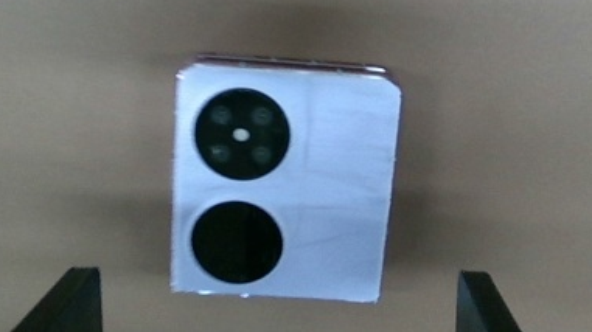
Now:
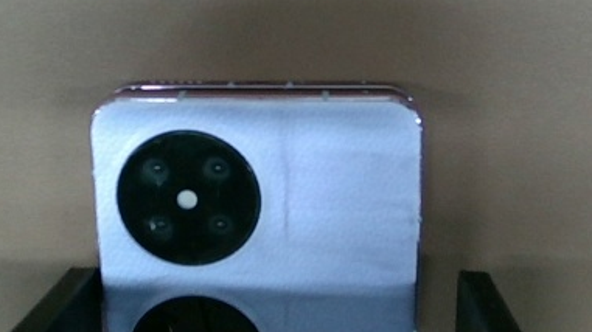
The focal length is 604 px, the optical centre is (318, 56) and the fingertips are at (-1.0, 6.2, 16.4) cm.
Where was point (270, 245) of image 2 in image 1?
[293, 170]
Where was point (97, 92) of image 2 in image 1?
[176, 57]
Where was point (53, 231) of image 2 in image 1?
[136, 154]
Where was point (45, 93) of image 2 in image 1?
[137, 56]
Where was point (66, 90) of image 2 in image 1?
[152, 55]
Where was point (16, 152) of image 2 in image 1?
[113, 96]
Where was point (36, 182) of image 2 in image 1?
[126, 118]
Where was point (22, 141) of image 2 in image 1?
[118, 89]
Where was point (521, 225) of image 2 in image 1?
[465, 168]
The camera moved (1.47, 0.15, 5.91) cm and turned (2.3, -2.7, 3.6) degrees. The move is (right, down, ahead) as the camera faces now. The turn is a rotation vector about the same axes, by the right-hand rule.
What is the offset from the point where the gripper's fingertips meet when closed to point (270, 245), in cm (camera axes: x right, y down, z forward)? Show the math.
Match in image 1: (293, 170)
Lens distortion: small
Without the rotation = (293, 170) rotated by (-2.3, 2.7, -3.6) degrees = (329, 196)
Shift in x = 329 − 270 = 59 px
Pixels from centre = 329 − 318 = 11 px
Depth = (focal length × move right − pixels from centre × move ahead) / shift = (604 × 1.47 − 11 × 5.91) / 59 = (887.88 − 65.01) / 59 = 822.87 / 59 = 13.9 cm
Right of the camera = (x − centre x) × depth / focal length = (270 − 318) × 13.9 / 604 = -1.1 cm
Down from the camera = (y − centre y) × depth / focal length = (245 − 56) × 13.9 / 604 = 4.3 cm
From the fingertips = (right, down, depth) − fingertips = (-1.1, 4.3, 13.9) − (-1.0, 6.2, 16.4) = (-0.1, -1.9, -2.5) cm
Between the fingers? no
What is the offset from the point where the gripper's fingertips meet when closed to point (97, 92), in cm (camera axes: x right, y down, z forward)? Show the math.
Match in image 1: (176, 57)
Lens distortion: small
Without the rotation = (176, 57) rotated by (-2.3, 2.7, -3.6) degrees = (207, 89)
Shift in x = 207 − 97 = 110 px
Pixels from centre = 207 − 318 = -111 px
Depth = (focal length × move right − pixels from centre × move ahead) / shift = (604 × 1.47 − (-111) × 5.91) / 110 = (887.88 − (-656.01)) / 110 = 1543.89 / 110 = 14.0 cm
Right of the camera = (x − centre x) × depth / focal length = (97 − 318) × 14.0 / 604 = -5.1 cm
Down from the camera = (y − centre y) × depth / focal length = (92 − 56) × 14.0 / 604 = 0.8 cm
From the fingertips = (right, down, depth) − fingertips = (-5.1, 0.8, 14.0) − (-1.0, 6.2, 16.4) = (-4.1, -5.4, -2.4) cm
Between the fingers? no
